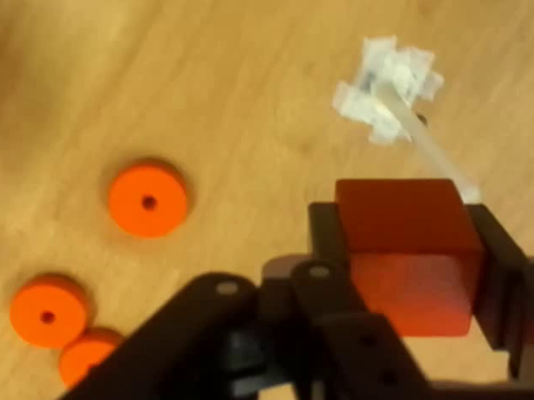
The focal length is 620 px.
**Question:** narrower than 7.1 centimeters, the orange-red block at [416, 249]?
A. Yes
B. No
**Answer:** A.

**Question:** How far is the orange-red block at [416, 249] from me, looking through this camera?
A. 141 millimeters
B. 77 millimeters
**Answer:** A.

